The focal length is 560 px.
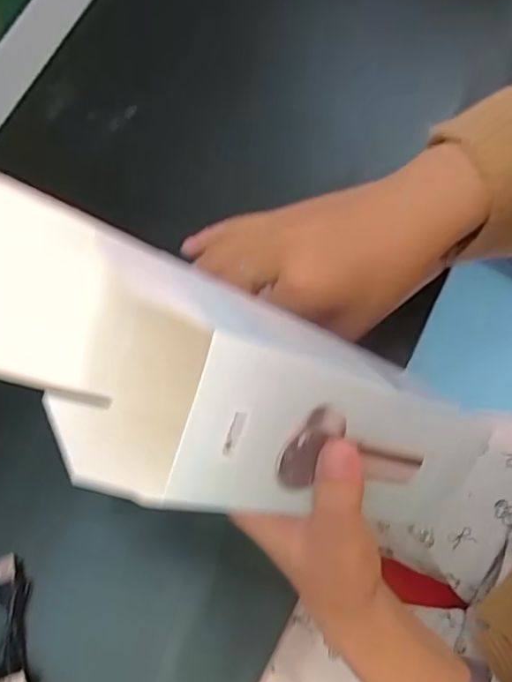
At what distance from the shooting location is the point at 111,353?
8.71 inches

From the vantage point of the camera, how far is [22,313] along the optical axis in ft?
0.666

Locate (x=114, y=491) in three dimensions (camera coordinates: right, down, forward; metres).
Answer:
(-0.046, 0.052, 0.173)

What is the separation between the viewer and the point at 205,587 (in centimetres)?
29.7

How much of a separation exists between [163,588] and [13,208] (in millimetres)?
207

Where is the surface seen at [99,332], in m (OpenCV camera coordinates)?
(-0.059, 0.004, 0.218)

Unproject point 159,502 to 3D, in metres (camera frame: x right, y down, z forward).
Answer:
(-0.033, 0.058, 0.179)

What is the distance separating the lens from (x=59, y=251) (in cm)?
20.6

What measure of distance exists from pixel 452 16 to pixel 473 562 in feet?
1.570

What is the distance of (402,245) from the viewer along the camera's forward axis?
299mm

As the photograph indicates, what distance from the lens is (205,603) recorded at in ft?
0.957

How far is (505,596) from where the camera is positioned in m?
0.374

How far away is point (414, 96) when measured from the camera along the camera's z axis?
2.041ft

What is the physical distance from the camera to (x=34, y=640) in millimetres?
265
